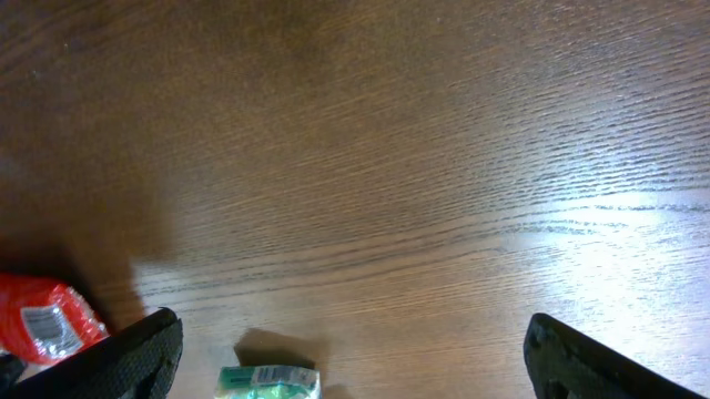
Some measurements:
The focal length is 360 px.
(1) Along the approach vector, what's the offset from the TCP to the green packet at (264, 381) in centimeters? Say it as you would aloud.
Solution: ten centimetres
(2) What's the forward offset of the snack bag at (52, 327) from the fingertips along the tool axis in centimeters? Say it as you would aloud.
Solution: eleven centimetres
(3) Work out whether, in its camera frame, the gripper shifts up or down to point straight at the green packet at (264, 381).
Solution: down
(4) Is the snack bag at (52, 327) positioned to the left or right of the gripper in this frame?
Solution: left
(5) is the green packet at (264, 381) left of the jaws
Solution: yes
